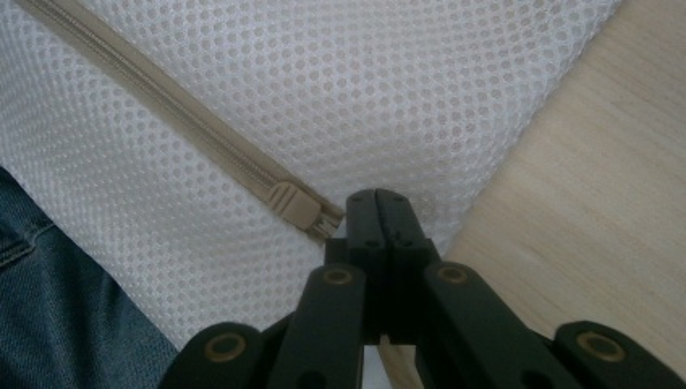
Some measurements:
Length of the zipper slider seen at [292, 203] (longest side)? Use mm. The span of the zipper slider seen at [292, 203] along its longest direction is 21 mm.
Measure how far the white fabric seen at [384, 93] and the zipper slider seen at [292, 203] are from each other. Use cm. Taking depth into account, the white fabric seen at [384, 93] and the zipper slider seen at [292, 203] are 4.0 cm apart.
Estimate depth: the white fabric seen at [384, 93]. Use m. The white fabric seen at [384, 93] has a depth from the camera of 0.098 m.
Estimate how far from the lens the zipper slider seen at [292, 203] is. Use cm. In this image, the depth of the zipper slider seen at [292, 203] is roughly 9.9 cm.
